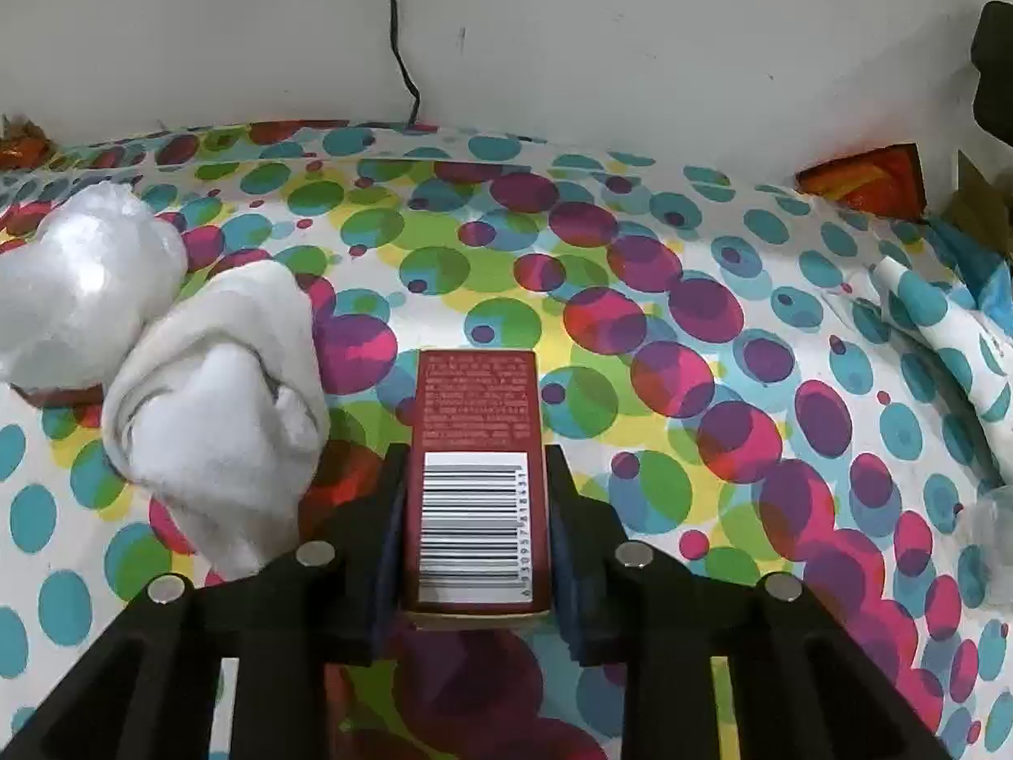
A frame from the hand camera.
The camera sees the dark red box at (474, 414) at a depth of 10.7 cm.
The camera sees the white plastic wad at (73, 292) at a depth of 8.8 cm.
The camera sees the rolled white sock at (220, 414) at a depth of 8.8 cm.
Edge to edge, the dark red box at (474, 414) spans 2.8 cm.
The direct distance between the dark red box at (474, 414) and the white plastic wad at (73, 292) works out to 9.7 cm.
